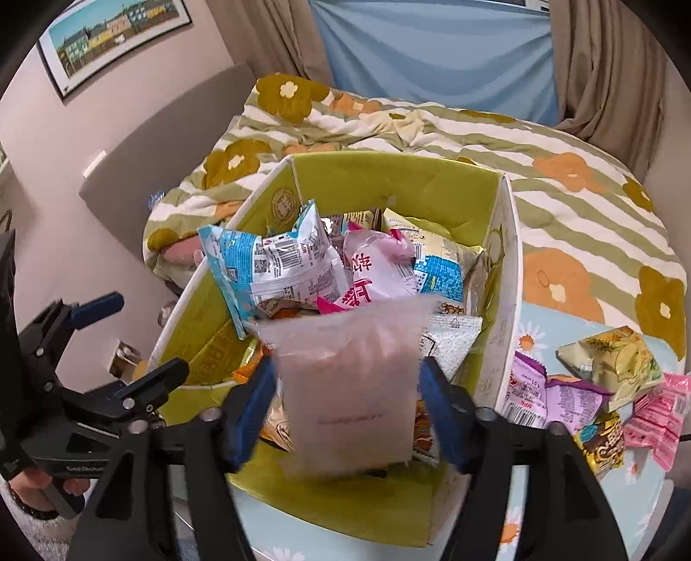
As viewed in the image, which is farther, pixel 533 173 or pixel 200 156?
pixel 200 156

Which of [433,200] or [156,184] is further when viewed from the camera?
[156,184]

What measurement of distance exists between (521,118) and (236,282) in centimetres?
140.0

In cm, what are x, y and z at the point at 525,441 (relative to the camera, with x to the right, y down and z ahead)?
(5.7, 4.7, 6.0)

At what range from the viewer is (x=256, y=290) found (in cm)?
21.0

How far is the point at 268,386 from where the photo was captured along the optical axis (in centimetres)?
9.5

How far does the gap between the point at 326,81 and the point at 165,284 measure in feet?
4.049

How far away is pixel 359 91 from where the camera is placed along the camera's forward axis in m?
1.103

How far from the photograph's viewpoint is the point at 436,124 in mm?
725

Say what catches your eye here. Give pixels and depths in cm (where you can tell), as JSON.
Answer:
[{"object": "counter", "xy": [536, 335], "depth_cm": 22.5}, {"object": "pink wrapper", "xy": [657, 414]}, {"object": "open box", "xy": [389, 177], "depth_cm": 25.9}, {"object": "purple pack", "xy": [557, 397], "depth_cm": 13.1}, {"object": "yellow-green pack", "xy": [618, 363]}]

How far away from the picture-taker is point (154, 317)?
38.12 inches

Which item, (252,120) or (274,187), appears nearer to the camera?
(274,187)

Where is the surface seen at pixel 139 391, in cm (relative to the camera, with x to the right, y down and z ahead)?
(-10.9, 5.2, 10.2)

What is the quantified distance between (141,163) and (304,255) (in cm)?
100.8

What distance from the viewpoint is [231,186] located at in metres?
0.653

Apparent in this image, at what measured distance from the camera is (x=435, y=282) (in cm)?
21.0

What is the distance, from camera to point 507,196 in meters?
0.184

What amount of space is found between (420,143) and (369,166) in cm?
59.7
